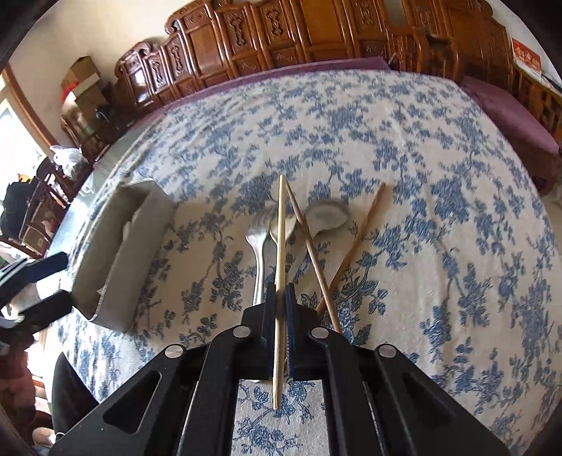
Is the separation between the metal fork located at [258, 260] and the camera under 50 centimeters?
Yes.
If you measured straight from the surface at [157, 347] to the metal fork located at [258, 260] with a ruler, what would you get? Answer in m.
0.151 meters
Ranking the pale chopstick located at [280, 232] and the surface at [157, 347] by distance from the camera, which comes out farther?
The surface at [157, 347] lies farther out.
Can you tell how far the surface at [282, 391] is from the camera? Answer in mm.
It's roughly 139 millimeters from the lens.
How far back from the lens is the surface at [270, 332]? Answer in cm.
8.0 centimeters from the camera.
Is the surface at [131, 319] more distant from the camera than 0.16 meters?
Yes.
